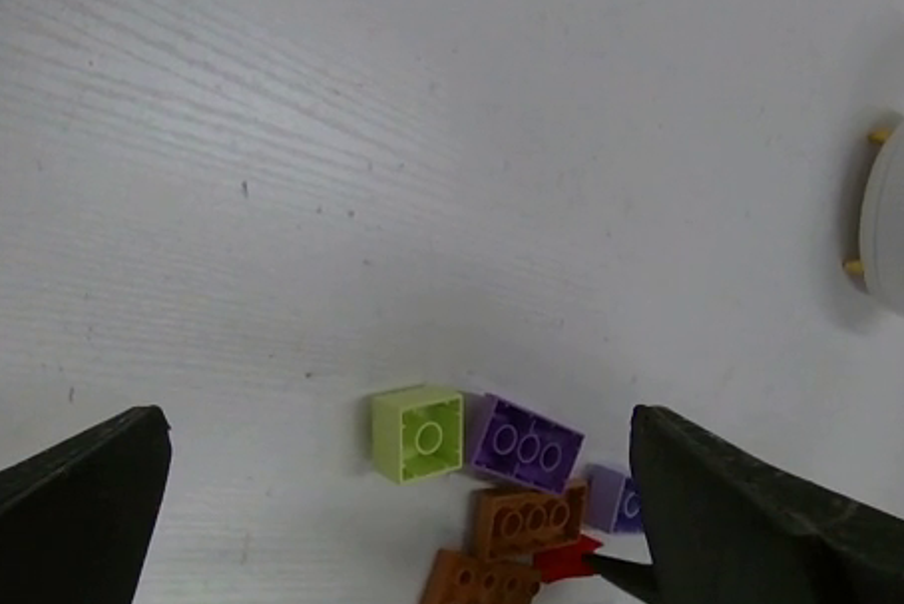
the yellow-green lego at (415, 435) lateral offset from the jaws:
0.003 m to the right
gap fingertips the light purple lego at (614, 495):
0.269 m
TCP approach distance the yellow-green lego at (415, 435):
0.081 m
